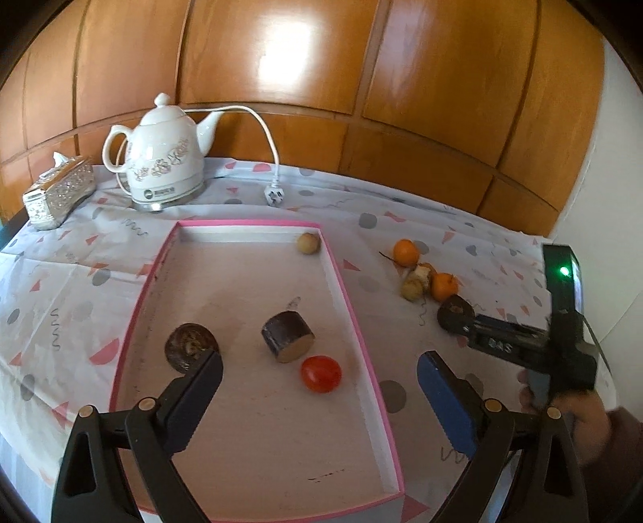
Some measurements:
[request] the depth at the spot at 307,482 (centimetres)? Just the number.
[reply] 12
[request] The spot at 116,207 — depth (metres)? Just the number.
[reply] 0.32
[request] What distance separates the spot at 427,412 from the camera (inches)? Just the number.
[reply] 7
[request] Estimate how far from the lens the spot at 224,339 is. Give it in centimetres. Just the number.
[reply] 20
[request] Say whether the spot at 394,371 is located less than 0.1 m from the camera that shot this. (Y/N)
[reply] N
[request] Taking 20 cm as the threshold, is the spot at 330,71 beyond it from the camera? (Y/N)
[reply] Y
